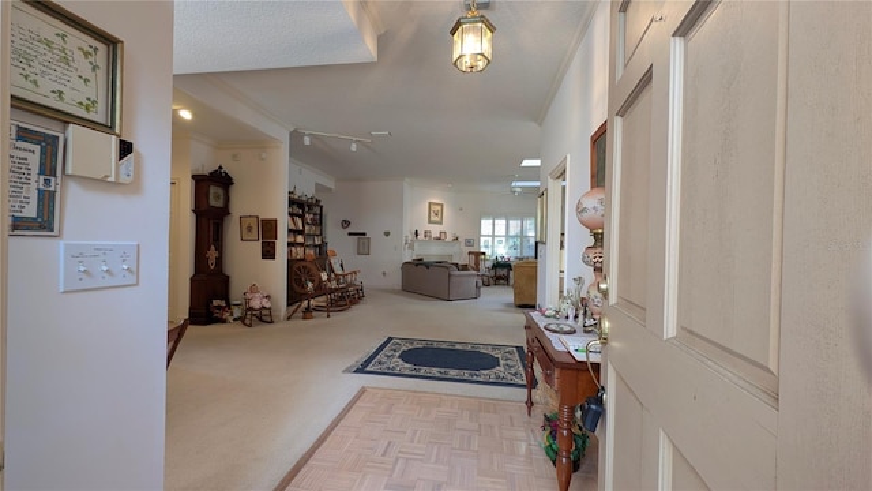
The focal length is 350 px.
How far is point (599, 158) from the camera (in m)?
2.05
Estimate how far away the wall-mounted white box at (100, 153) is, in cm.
91.1
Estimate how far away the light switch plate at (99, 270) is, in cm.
92.5
